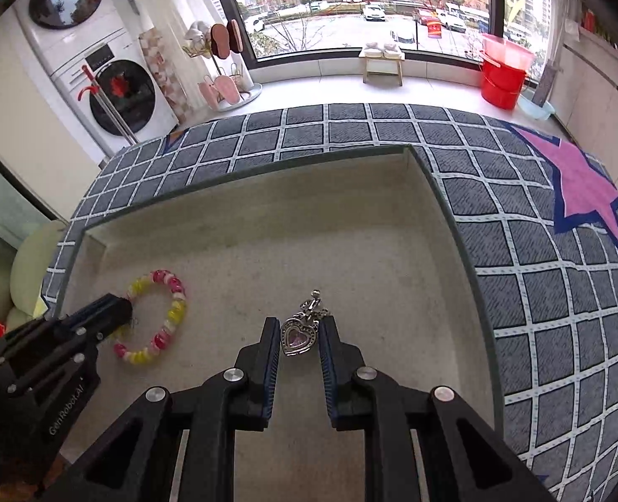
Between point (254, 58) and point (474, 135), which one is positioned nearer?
point (474, 135)

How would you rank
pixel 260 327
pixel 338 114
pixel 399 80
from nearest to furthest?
pixel 260 327, pixel 338 114, pixel 399 80

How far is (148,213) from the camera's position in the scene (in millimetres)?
169

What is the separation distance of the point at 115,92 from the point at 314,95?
1164mm

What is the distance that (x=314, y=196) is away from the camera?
0.164 meters

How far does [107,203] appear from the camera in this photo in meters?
0.243

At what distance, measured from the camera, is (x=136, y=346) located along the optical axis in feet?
0.444

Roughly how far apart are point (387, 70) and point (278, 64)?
750mm

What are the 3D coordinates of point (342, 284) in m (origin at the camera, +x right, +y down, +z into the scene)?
(0.019, 0.019, 0.141)

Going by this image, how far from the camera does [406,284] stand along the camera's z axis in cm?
13.5

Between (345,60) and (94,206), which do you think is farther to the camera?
(345,60)

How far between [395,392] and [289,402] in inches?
2.68

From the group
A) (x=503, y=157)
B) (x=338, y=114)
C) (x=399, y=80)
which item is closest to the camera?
(x=503, y=157)

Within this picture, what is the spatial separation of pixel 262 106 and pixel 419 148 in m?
1.465

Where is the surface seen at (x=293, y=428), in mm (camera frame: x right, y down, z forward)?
(-7, 87, 105)

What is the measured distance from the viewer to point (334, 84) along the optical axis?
139.4cm

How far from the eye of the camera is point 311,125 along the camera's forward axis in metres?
0.226

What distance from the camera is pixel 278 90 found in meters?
1.465

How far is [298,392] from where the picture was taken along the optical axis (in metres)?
0.114

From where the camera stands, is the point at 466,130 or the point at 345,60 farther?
the point at 345,60

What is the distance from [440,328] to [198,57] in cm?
185.5

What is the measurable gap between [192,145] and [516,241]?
318mm

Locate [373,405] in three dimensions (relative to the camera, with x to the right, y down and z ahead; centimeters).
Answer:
(1.8, 4.2, 6.1)
